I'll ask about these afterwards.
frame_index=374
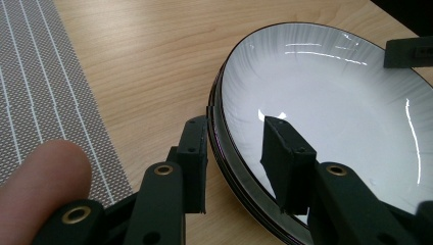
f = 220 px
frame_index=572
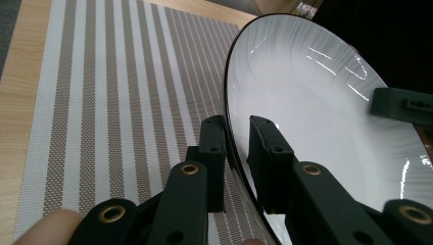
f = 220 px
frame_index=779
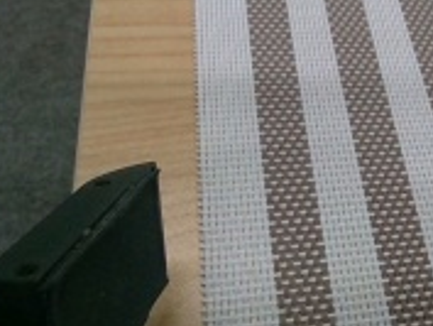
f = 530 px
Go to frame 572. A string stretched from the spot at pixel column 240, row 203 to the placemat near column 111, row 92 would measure 183 millimeters.
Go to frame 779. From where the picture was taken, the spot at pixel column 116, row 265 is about 79 millimeters away.
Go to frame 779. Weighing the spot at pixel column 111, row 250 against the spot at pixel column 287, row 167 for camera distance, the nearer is the spot at pixel column 111, row 250.
